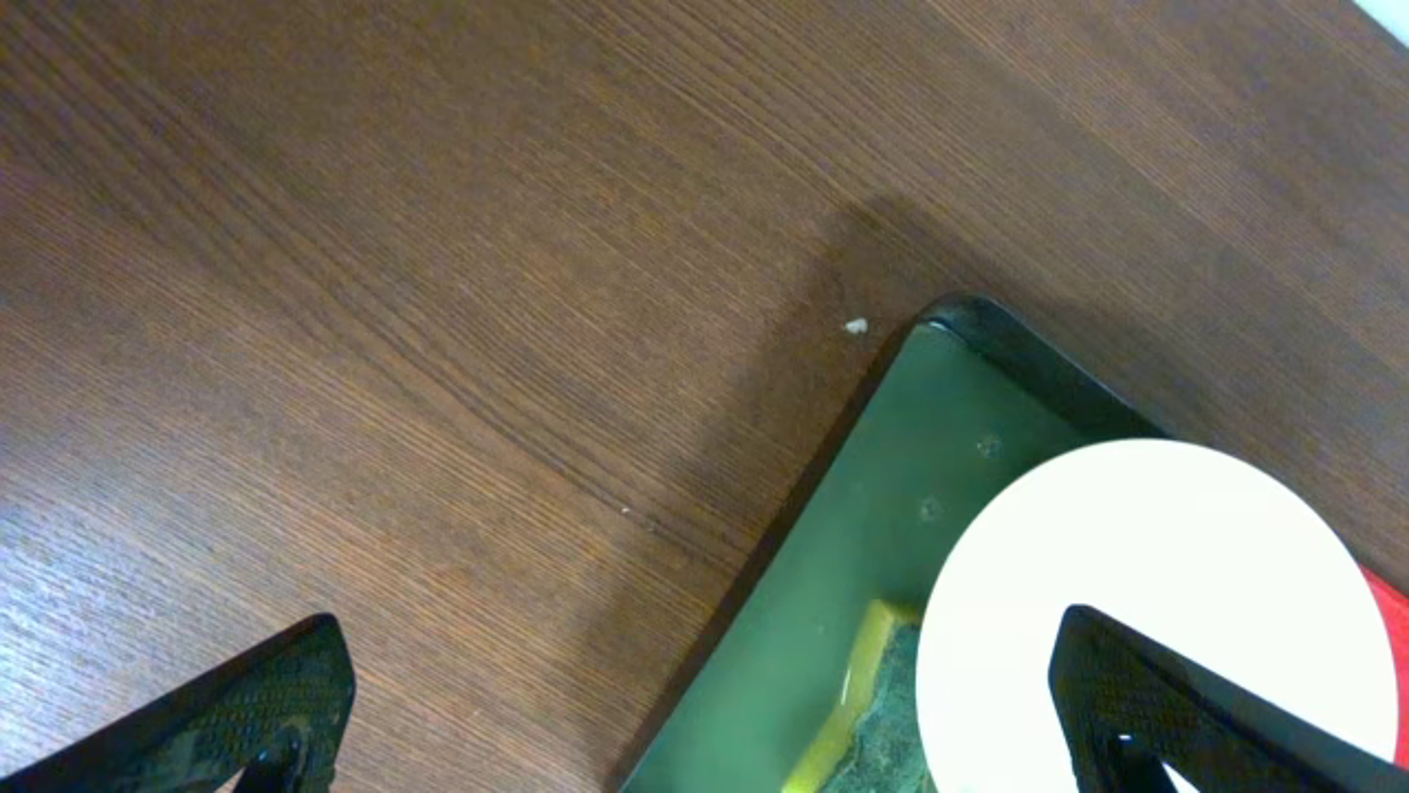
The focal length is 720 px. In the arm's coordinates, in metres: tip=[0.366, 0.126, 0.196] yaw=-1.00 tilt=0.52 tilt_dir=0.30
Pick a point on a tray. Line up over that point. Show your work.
Tray: pixel (980, 406)
Going straight down, the gripper lands at: (625, 501)
Gap right in the picture ≈ 0.158 m
Gap up in the picture ≈ 0.042 m
Picture right, in the arm's axes = (cos(yaw), sin(yaw)) = (cos(-1.00), sin(-1.00)) = (0.540, -0.841)
Picture up, in the arm's axes = (-sin(yaw), cos(yaw)) = (0.841, 0.540)
Move = gap right × picture right + gap up × picture up = 0.158 × (0.540, -0.841) + 0.042 × (0.841, 0.540) = (0.121, -0.110) m
New position = tip + move = (0.366, 0.126) + (0.121, -0.110) = (0.487, 0.016) m
Distance to move = √(0.121² + (-0.110)²) = 0.164 m
Lined up to begin with (within 0.02 m)? 0.164 ≥ 0.02, so no
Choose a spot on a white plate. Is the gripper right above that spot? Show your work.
White plate: pixel (1148, 529)
Going straight down, the gripper lands at: (625, 501)
Gap right in the picture ≈ 0.208 m
Gap up in the picture ≈ -0.009 m
Picture right, in the arm's axes = (cos(yaw), sin(yaw)) = (cos(-1.00), sin(-1.00)) = (0.540, -0.841)
Picture up, in the arm's axes = (-sin(yaw), cos(yaw)) = (0.841, 0.540)
Move = gap right × picture right + gap up × picture up = 0.208 × (0.540, -0.841) + (-0.009) × (0.841, 0.540) = (0.105, -0.180) m
New position = tip + move = (0.366, 0.126) + (0.105, -0.180) = (0.471, -0.054) m
Distance to move = √(0.105² + (-0.180)²) = 0.208 m
Lined up (within 0.02 m)? 0.208 ≥ 0.02, so no
